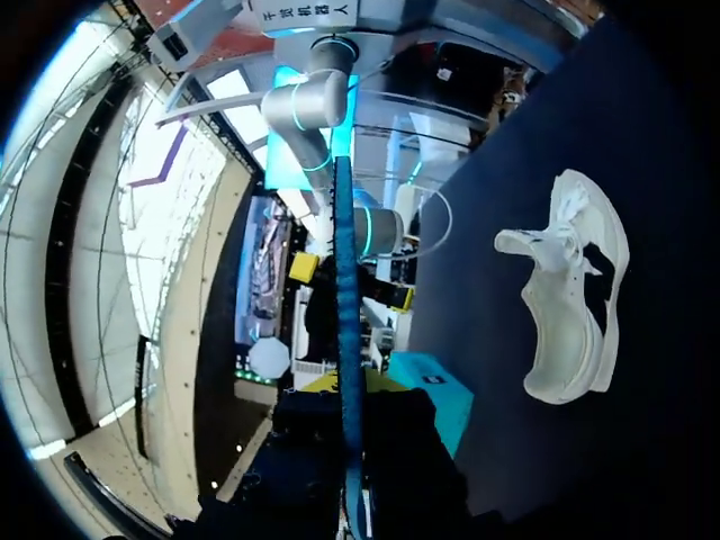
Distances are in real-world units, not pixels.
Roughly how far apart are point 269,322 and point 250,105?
581.2 centimetres

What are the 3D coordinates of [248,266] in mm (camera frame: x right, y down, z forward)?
(-3127, -276, 6286)

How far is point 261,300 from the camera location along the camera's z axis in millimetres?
6381

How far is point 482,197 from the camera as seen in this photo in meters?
0.531

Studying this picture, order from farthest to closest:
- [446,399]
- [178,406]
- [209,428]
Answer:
[209,428], [178,406], [446,399]

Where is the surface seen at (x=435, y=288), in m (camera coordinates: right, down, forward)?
(0.284, 0.047, 0.834)

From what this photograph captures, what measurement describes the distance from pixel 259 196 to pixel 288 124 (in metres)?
6.866

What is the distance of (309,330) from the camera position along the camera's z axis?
0.303 meters

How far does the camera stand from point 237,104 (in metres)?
1.560

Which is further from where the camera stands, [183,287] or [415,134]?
[183,287]

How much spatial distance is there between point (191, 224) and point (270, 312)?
3.272 metres

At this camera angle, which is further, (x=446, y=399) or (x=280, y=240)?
(x=280, y=240)

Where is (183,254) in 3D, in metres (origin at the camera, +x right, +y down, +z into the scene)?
(-3.989, -0.481, 4.394)

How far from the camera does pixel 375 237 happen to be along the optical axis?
0.465 meters

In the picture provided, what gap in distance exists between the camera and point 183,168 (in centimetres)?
367.4

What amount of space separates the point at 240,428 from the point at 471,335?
8.297m

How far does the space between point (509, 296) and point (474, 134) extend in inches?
80.33

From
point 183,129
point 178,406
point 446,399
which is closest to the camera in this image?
point 446,399

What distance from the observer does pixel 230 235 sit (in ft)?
18.659

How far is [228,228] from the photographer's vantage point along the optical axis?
5.566 metres

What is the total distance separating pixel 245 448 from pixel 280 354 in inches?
180.74

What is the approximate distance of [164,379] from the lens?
3819 mm

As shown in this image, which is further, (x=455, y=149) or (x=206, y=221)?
(x=206, y=221)
